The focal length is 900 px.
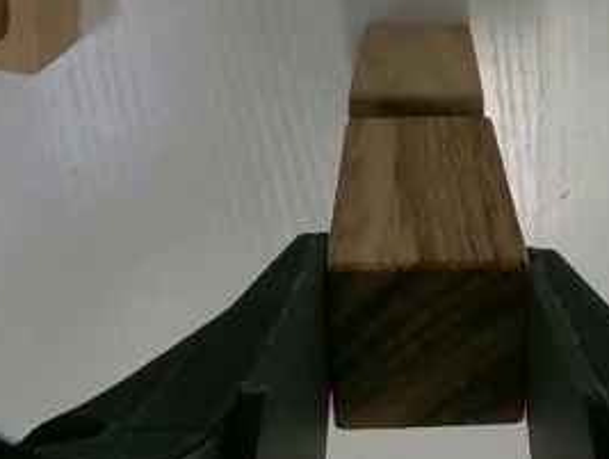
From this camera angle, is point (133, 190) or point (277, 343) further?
point (133, 190)

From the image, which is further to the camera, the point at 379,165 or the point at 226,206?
the point at 226,206

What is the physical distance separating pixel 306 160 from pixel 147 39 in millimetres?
56

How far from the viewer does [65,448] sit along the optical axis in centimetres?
7.3

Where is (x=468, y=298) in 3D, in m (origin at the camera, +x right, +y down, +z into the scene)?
(0.024, 0.010, 0.129)

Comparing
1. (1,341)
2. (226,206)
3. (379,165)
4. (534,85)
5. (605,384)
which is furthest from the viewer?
(1,341)

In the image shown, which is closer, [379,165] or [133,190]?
[379,165]

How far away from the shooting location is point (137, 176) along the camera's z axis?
10.76 inches

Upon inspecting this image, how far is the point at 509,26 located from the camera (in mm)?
238

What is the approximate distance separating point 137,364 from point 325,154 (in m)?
0.097

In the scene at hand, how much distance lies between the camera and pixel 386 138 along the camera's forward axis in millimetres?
169

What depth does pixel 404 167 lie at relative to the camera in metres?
0.156

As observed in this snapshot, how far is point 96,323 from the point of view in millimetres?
299

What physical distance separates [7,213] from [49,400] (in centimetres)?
6.8

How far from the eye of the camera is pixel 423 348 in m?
0.133

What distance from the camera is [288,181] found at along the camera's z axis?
0.268 meters

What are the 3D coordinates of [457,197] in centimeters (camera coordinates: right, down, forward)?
(2.5, -0.5, 14.5)

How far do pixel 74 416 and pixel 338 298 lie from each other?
0.053m

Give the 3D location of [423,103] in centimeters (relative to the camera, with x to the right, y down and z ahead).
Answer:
(2.5, -2.7, 18.7)

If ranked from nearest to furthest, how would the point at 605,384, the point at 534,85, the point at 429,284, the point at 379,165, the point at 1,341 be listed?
1. the point at 605,384
2. the point at 429,284
3. the point at 379,165
4. the point at 534,85
5. the point at 1,341

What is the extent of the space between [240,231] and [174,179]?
0.082 feet

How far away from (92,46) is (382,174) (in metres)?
0.131

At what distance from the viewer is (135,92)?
10.27 inches
